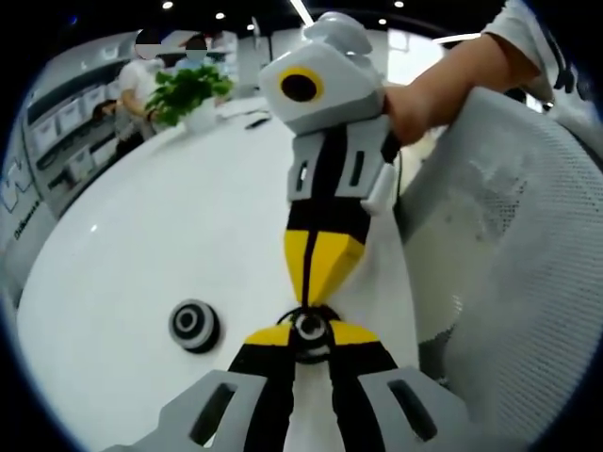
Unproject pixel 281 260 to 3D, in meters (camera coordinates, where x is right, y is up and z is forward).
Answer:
(-0.024, -0.028, 0.186)

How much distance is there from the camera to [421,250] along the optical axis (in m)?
0.20

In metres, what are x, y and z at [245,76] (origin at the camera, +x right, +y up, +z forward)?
(-1.324, 3.349, 3.236)

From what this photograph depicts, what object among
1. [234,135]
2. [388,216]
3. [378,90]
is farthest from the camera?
[234,135]

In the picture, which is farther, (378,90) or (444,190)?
(444,190)

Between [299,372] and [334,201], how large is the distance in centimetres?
11.8

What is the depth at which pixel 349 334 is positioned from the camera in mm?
88

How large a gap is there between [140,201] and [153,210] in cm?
8.3

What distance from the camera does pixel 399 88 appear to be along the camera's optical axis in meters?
0.13

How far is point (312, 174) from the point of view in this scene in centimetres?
13.5

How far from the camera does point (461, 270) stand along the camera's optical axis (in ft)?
0.46

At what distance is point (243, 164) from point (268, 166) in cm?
5.6

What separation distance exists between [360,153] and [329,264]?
7.1cm

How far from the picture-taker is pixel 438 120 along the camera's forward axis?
0.490ft

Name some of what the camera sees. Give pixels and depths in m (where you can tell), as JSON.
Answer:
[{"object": "grey mesh chair", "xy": [509, 282]}, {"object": "small metal wheel", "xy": [309, 326], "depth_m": 0.125}]

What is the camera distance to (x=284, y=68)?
88mm

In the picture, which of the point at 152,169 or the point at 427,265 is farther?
the point at 152,169

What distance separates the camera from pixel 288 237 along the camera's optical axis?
13.2cm
